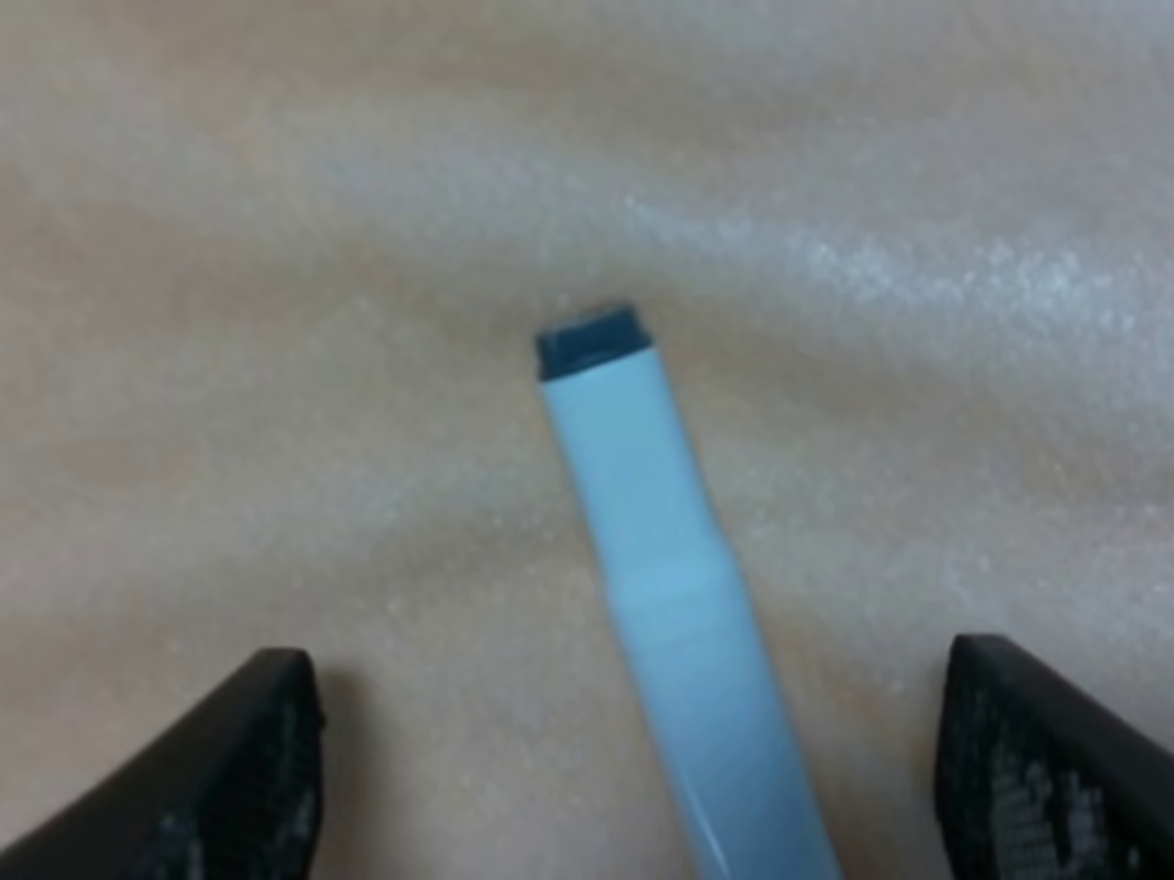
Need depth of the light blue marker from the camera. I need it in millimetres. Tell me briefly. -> 136 millimetres or so.
